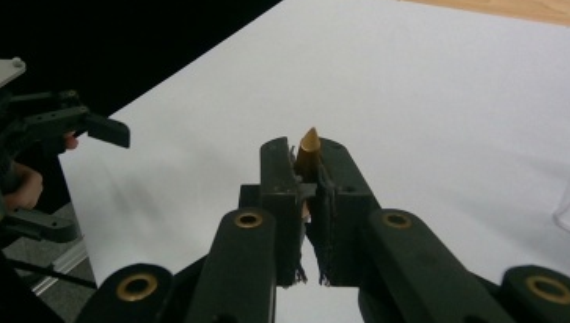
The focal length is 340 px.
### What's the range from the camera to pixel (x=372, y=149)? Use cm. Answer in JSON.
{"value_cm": 31.6}

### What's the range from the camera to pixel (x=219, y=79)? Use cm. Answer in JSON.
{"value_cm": 47.9}

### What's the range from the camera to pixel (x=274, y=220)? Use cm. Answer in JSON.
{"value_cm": 7.4}

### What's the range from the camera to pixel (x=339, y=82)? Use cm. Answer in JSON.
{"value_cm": 39.5}

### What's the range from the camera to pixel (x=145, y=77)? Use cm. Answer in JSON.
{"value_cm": 100.1}

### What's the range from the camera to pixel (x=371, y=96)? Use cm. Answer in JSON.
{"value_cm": 36.4}

